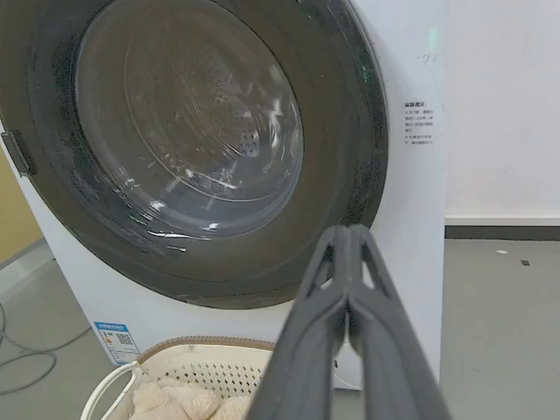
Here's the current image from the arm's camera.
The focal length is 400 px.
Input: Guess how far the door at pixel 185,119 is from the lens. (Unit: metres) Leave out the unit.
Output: 0.558
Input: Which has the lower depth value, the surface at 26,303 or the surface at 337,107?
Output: surface at 337,107
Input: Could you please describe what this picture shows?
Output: A gripper is held in front of a white front-loading washing machine, with a basket of soft, pale fabric on the floor below it.
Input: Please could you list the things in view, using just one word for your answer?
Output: Appliance
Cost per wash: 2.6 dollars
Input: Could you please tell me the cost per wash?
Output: The cost per wash is 2.6 dollars.
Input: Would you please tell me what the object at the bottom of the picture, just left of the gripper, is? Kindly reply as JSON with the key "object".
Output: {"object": "laundry basket"}
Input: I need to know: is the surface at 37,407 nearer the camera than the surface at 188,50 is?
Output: no
